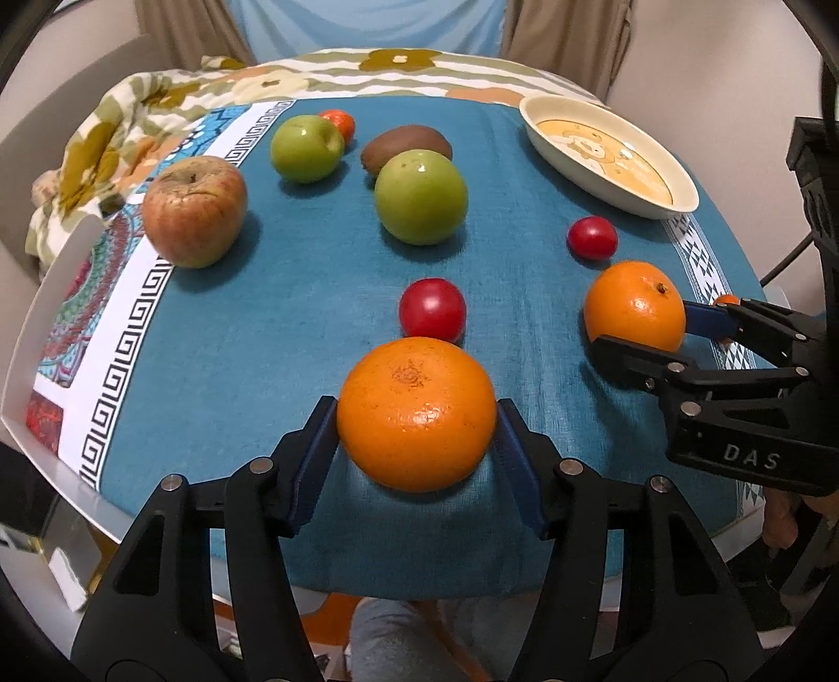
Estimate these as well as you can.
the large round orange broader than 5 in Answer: no
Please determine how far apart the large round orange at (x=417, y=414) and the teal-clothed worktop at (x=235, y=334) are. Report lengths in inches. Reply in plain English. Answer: The distance from the large round orange to the teal-clothed worktop is 4.5 in.
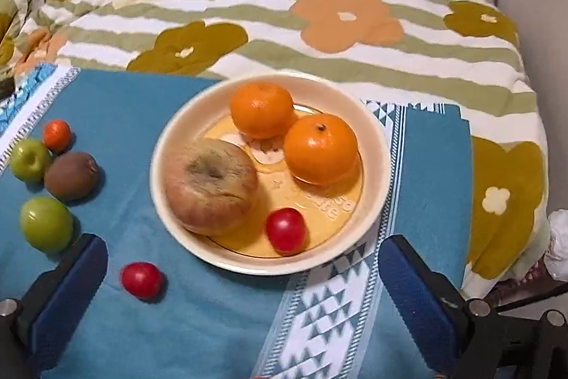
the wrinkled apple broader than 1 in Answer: yes
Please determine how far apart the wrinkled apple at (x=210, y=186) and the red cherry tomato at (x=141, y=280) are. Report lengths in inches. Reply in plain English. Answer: The distance from the wrinkled apple to the red cherry tomato is 3.7 in.
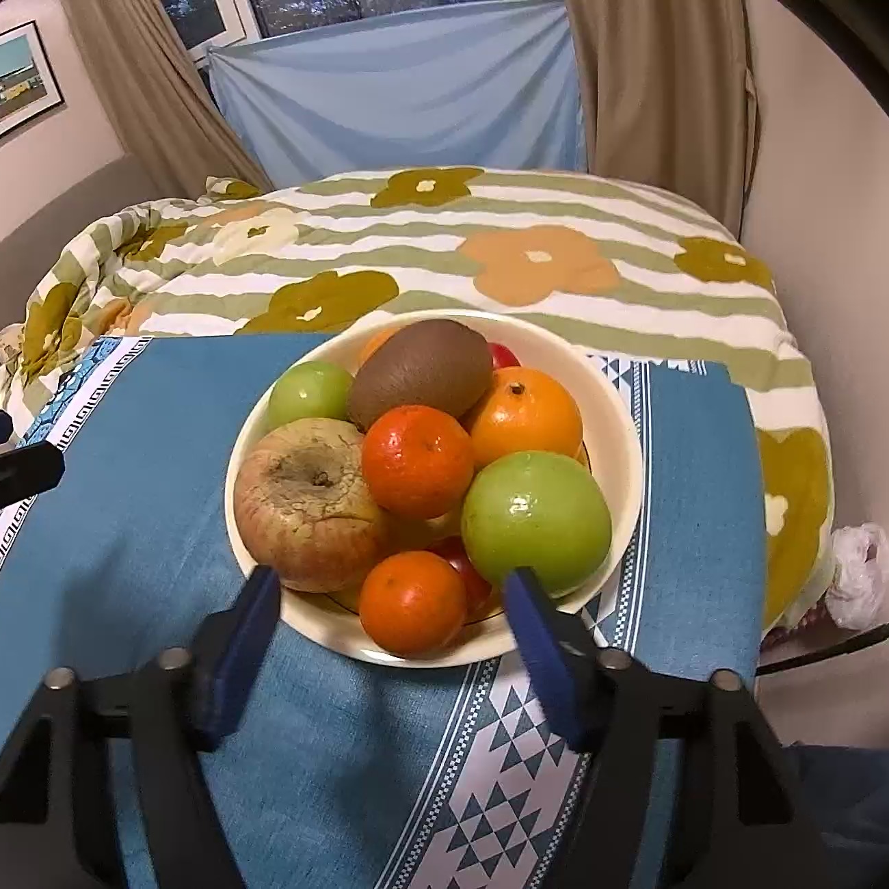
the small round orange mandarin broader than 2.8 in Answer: no
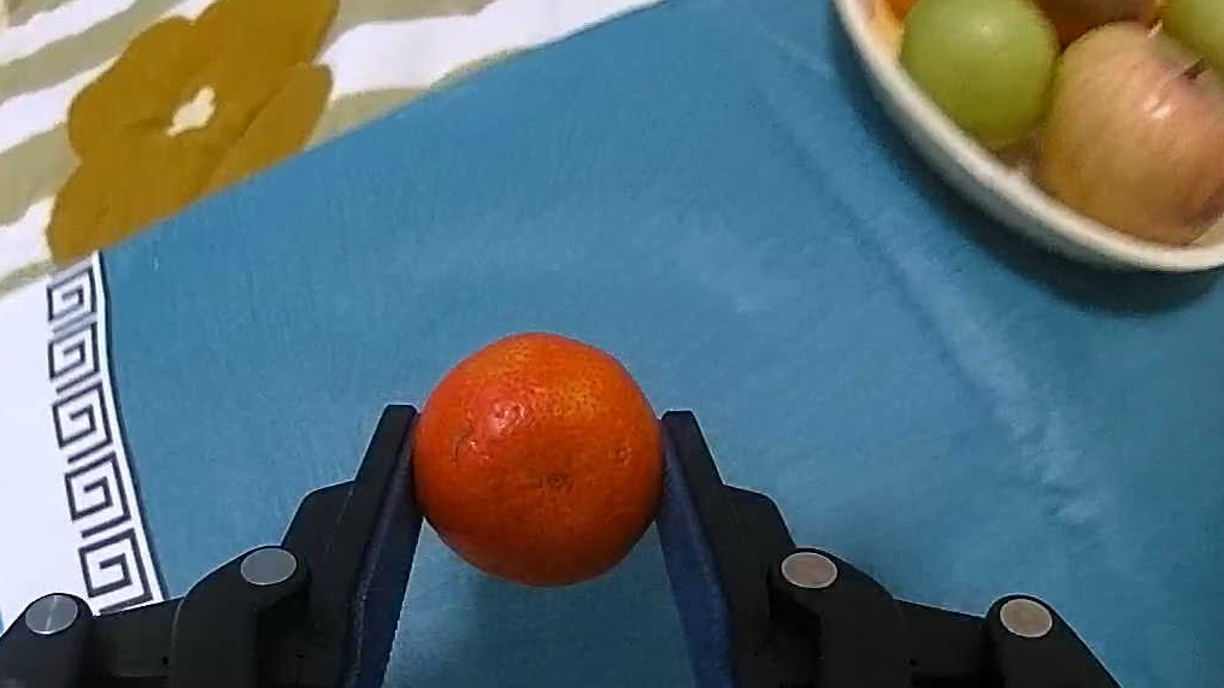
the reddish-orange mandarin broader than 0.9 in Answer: yes
